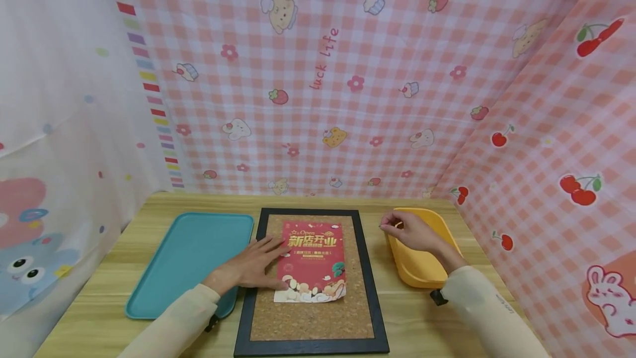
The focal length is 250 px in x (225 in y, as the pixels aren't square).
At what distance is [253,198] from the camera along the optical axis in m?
0.786

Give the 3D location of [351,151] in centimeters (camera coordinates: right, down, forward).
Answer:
(9.1, -8.8, 71.6)

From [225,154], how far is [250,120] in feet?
0.491

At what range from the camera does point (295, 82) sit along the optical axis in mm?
575

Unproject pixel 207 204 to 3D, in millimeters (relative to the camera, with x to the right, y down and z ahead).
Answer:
(-345, 87, 759)

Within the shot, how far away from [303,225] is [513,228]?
53.6 cm

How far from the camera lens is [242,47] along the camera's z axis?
0.500 metres

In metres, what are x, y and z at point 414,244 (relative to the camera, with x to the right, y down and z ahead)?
(0.195, 0.151, 0.516)

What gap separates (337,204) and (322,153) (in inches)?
7.47

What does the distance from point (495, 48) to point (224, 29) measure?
0.554 meters

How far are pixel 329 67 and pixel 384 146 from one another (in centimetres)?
28.0

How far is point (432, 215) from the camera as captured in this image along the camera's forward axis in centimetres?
70.0

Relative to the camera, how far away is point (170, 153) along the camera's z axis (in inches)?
27.80

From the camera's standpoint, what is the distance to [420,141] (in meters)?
0.709

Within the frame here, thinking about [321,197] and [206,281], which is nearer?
[206,281]

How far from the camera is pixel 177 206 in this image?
74.8cm

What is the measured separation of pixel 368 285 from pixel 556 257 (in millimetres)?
392

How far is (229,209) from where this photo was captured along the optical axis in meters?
0.750

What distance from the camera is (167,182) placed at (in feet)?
2.553

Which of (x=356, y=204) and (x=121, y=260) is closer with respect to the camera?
(x=121, y=260)

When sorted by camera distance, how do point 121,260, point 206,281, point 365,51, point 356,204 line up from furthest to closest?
point 356,204, point 121,260, point 365,51, point 206,281

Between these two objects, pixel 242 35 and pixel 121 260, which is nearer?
pixel 242 35

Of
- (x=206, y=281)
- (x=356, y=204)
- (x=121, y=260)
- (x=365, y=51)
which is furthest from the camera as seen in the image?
(x=356, y=204)
